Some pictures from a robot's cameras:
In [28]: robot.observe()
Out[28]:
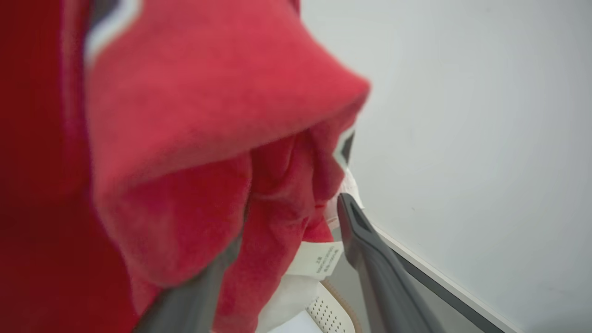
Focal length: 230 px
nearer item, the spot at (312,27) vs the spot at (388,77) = The spot at (388,77)
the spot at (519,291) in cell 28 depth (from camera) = 44.5 cm
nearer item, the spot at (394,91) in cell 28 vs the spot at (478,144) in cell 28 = The spot at (478,144) in cell 28
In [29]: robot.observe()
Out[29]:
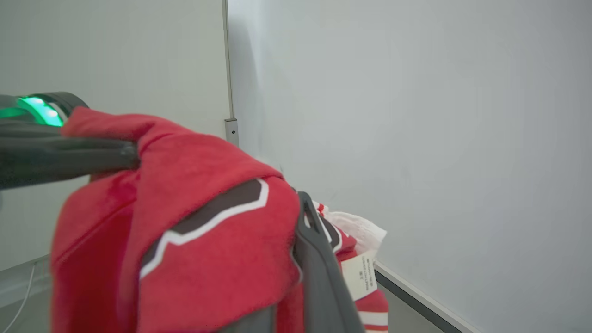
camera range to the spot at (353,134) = 61.6 cm
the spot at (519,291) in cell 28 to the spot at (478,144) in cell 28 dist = 32.3 cm
